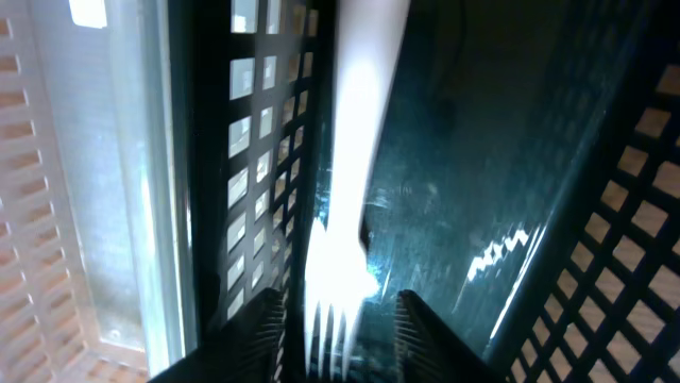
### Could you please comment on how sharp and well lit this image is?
The image is somewhat blurry, with bright glare on the pale surfaces and deep shadows in the dark areas.

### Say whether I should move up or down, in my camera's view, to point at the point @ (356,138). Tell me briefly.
Up, toward the point @ (356,138).

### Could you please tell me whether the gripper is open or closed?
It is open.

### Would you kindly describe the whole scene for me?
The view looks down into a dark container with perforated, grid-like sides and a shiny bottom. A white fork lies inside it, with its tines near the black gripper fingers at the lower edge. To the left is a pale perforated surface, possibly another basket.

